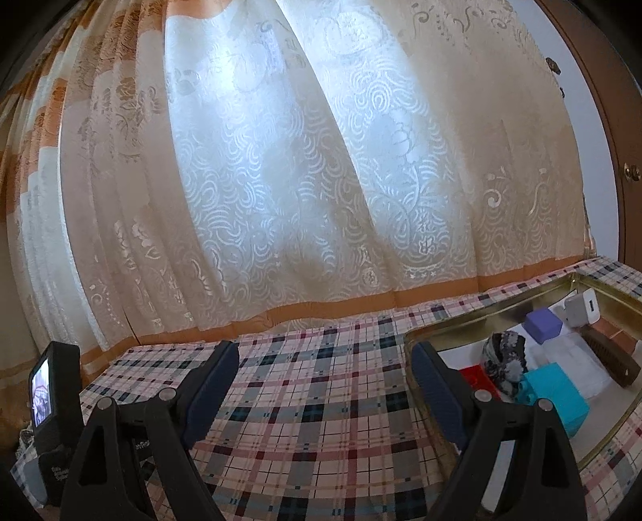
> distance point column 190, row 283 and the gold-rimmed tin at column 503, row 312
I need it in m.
0.479
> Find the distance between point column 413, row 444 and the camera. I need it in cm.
15.5
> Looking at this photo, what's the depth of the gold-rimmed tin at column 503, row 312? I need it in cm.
22.8
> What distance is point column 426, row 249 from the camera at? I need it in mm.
346
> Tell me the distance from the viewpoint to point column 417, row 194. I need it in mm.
316
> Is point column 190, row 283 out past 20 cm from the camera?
yes
